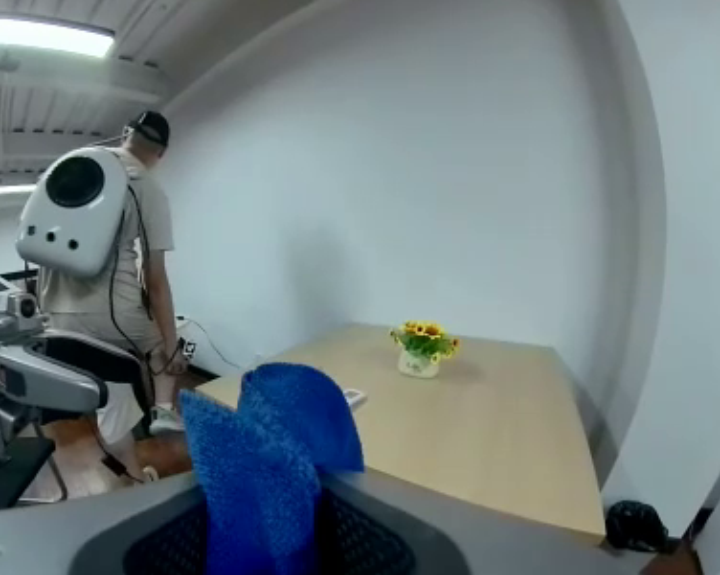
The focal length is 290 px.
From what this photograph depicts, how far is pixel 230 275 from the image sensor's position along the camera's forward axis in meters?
1.92

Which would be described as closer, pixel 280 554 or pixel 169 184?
pixel 280 554

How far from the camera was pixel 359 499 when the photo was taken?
0.243 ft

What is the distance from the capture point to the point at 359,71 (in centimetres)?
136.9

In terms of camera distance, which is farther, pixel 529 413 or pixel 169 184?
pixel 169 184

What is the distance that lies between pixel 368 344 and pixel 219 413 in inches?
44.05

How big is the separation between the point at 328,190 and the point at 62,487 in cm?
196.1

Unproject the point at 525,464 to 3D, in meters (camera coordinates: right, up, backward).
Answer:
(0.311, -0.296, -0.448)

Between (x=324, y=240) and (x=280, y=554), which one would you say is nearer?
(x=280, y=554)

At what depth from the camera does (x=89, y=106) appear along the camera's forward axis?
191.8 centimetres

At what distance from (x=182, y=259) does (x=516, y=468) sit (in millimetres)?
2524

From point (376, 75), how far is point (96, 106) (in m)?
2.86

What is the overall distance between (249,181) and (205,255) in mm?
700

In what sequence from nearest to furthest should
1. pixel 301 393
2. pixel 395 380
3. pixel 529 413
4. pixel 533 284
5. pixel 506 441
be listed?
pixel 301 393 → pixel 506 441 → pixel 529 413 → pixel 395 380 → pixel 533 284

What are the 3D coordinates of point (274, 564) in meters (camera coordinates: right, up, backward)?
(-0.022, -0.088, -0.065)

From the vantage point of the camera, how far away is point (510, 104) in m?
1.12

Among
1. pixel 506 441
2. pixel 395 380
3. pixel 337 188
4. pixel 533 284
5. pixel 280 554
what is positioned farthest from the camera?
pixel 337 188

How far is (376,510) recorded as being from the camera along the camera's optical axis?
69mm

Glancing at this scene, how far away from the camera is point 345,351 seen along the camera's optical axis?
1.08m

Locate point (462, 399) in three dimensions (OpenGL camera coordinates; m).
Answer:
(0.271, -0.276, -0.715)

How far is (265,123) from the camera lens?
1646mm

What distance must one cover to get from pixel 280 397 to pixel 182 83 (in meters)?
2.88

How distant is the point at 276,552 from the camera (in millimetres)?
66
